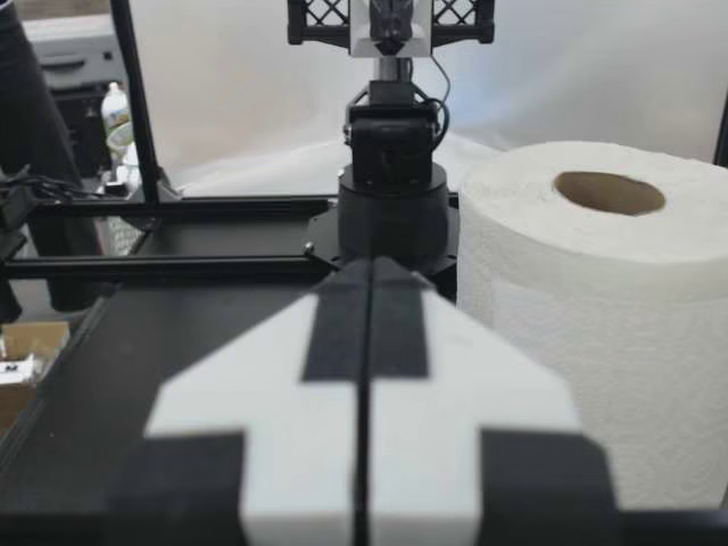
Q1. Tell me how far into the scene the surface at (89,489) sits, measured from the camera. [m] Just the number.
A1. 0.52

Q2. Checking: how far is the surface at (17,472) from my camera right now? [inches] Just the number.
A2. 21

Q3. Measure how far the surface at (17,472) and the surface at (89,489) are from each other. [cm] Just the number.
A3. 6

